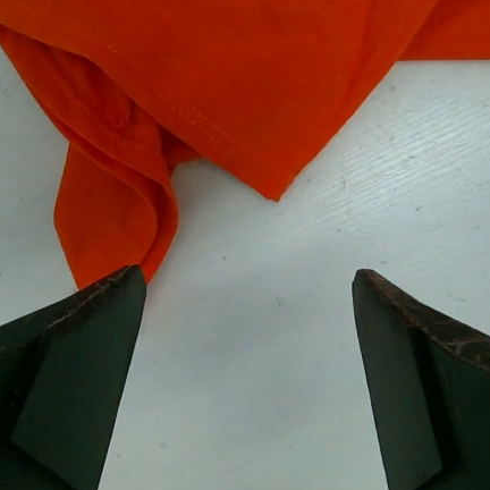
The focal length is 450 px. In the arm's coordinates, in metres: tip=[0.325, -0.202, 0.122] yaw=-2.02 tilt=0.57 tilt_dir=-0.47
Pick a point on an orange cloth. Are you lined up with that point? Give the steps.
Orange cloth: pixel (163, 59)
Going straight down, the gripper lands at: (252, 199)
Gap right in the picture: about -0.040 m
Gap up in the picture: about 0.074 m
Picture right, in the arm's axes = (cos(yaw), sin(yaw)) = (cos(-2.02), sin(-2.02)) = (-0.434, -0.901)
Picture up, in the arm's axes = (-sin(yaw), cos(yaw)) = (0.901, -0.434)
Move = gap right * picture right + gap up * picture up = -0.040 * (-0.434, -0.901) + 0.074 * (0.901, -0.434) = (0.084, 0.004) m
Goal = tip + move = (0.325, -0.202) + (0.084, 0.004) = (0.409, -0.198) m
Length of the move = sqrt(0.084^2 + 0.004^2) = 0.084 m
Lined up (within 0.02 m)? 0.084 >= 0.02, so no
